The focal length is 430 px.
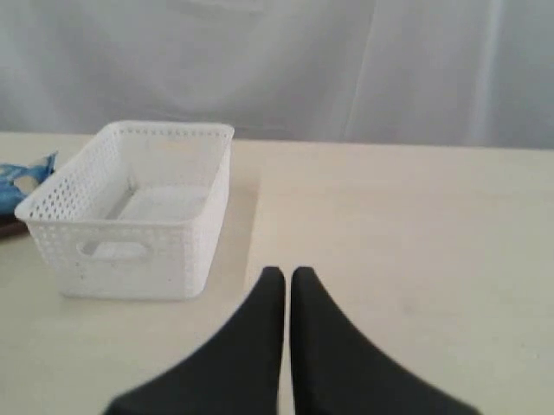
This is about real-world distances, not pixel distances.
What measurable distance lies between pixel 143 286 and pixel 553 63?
3.254ft

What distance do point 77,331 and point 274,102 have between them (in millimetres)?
784

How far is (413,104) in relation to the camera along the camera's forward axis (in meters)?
1.018

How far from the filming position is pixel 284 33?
95.3cm

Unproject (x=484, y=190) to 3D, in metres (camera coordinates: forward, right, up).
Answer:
(0.566, 0.273, -0.001)

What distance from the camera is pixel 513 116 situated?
1015 millimetres

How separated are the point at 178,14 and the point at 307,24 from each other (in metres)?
0.282

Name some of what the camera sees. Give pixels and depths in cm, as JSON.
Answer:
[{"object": "white basket", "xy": [134, 207], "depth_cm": 50.2}]

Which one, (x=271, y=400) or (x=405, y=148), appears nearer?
(x=271, y=400)

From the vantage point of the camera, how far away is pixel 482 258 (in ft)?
1.436

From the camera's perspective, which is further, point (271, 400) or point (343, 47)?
point (343, 47)

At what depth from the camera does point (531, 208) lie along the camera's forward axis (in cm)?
52.9

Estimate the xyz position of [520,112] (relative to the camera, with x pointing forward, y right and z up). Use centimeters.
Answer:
(101.0, 57.2, 18.1)

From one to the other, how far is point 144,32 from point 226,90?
0.216 metres

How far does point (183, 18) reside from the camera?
93.9 cm

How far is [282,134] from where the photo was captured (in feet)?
3.565

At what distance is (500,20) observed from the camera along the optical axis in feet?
2.973

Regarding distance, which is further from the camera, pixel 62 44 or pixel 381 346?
pixel 62 44
